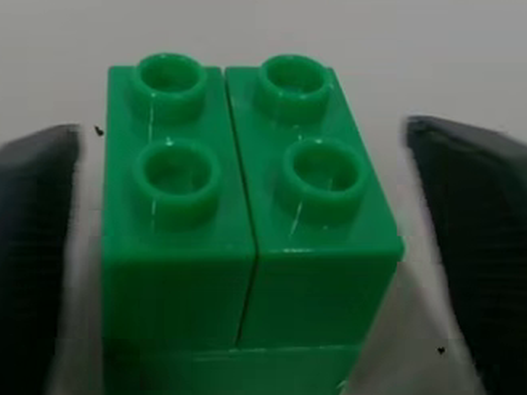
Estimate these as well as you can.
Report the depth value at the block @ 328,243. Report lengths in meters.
around 0.072 m
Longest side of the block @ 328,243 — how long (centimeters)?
around 3.9 cm
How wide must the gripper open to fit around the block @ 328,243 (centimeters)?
around 1.7 cm
